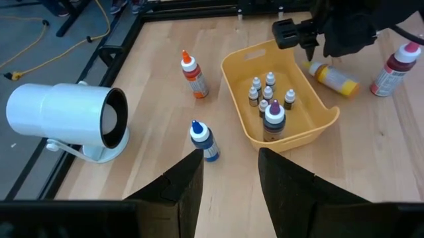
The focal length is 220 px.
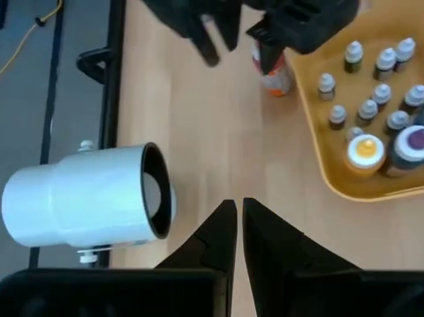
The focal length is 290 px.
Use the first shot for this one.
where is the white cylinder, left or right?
left
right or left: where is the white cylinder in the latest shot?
left
